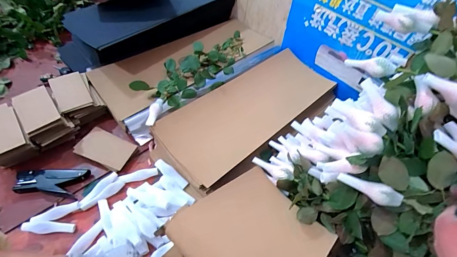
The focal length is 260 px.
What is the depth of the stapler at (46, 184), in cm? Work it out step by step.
Opposite edges: (16, 175), (90, 175)
Physical span ≈ 17.4 cm
Span in pixels = 90 - 16 = 74 px
Depth = focal length · physical span / span in pixels = 260 · 17.4 / 74 = 61.1 cm
